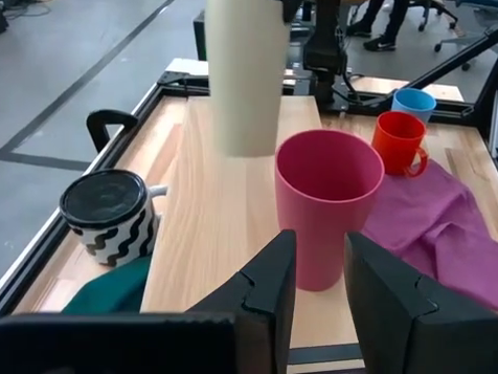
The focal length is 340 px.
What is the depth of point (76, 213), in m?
0.41
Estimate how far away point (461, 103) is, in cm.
79.9
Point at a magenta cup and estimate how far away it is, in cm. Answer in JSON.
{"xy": [325, 206], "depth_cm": 21.7}
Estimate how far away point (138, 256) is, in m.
0.46
